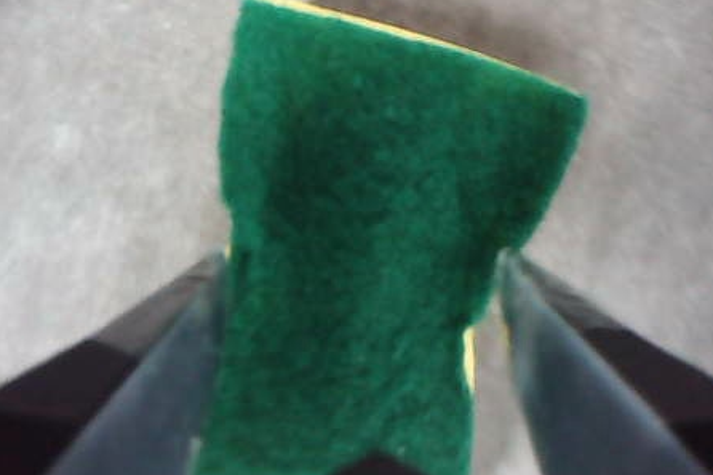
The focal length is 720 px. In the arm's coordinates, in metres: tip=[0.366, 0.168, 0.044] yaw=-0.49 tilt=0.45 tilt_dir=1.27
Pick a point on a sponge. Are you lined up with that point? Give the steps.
Sponge: at (390, 154)
Spot straight below the gripper: (365, 271)
Offset right in the image ≈ 0.005 m
Offset up in the image ≈ 0.021 m
Image right, in the arm's axes = (cos(yaw), sin(yaw)) = (cos(-0.49), sin(-0.49)) = (0.882, -0.471)
Image up, in the arm's axes = (-sin(yaw), cos(yaw)) = (0.471, 0.882)
Move = offset right × image right + offset up × image up = 0.005 × (0.882, -0.471) + 0.021 × (0.471, 0.882) = (0.014, 0.016) m
New position = tip + move = (0.366, 0.168) + (0.014, 0.016) = (0.380, 0.184) m
Length of the move = √(0.014² + 0.016²) = 0.021 m
Lined up (within 0.02 m)? 0.021 ≥ 0.02, so no
